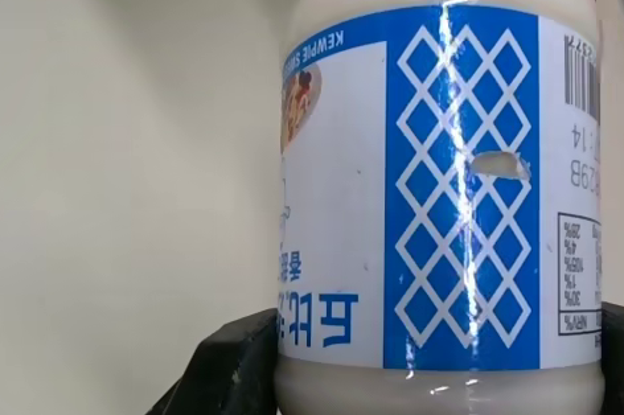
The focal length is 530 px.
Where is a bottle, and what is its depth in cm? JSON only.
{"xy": [439, 378], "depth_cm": 6.8}
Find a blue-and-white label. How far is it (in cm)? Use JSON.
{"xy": [425, 263], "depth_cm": 7.0}
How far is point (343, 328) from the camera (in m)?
0.073
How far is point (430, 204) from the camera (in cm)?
7.0
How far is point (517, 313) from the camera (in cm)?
7.1
